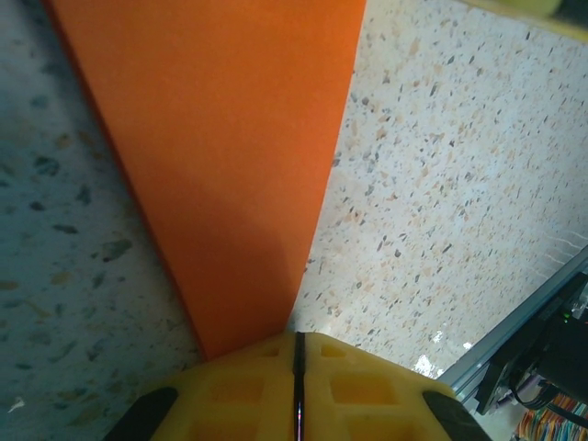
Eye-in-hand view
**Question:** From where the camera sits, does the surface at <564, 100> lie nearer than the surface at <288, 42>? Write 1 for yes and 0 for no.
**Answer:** 0

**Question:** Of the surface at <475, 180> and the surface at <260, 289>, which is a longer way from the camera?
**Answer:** the surface at <475, 180>

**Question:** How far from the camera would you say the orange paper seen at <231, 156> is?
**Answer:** roughly 5.9 centimeters

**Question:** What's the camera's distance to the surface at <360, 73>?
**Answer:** roughly 7.1 centimeters

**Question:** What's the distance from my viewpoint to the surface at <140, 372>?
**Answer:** roughly 6.7 centimeters

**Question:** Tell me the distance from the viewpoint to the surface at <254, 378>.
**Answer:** roughly 6.9 centimeters

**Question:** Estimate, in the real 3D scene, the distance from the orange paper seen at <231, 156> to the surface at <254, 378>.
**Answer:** roughly 4.3 centimeters

